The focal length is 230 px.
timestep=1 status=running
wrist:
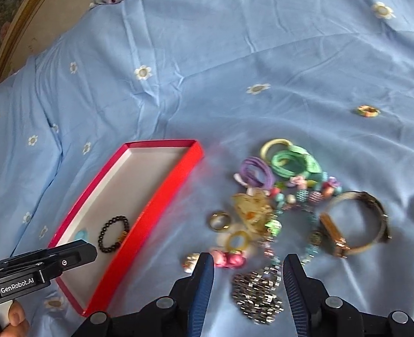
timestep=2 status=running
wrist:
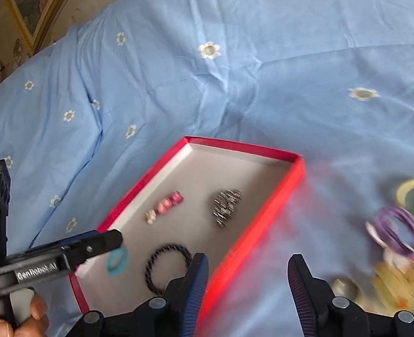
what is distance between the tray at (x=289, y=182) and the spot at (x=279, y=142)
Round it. 9 cm
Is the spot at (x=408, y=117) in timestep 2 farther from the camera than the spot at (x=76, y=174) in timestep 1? No
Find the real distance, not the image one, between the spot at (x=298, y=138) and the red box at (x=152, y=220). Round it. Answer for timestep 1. 20 cm
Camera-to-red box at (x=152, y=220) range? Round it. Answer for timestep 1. 28 cm
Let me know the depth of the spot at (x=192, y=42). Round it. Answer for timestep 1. 52 cm
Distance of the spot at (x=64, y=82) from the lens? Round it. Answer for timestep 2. 76 cm
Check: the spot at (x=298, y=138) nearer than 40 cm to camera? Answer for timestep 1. Yes
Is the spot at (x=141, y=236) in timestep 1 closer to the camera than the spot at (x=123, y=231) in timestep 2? Yes
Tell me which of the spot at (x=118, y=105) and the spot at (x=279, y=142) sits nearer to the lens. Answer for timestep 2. The spot at (x=279, y=142)
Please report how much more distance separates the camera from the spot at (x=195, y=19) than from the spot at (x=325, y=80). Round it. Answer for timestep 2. 12 cm
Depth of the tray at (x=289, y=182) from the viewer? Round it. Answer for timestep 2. 21 cm
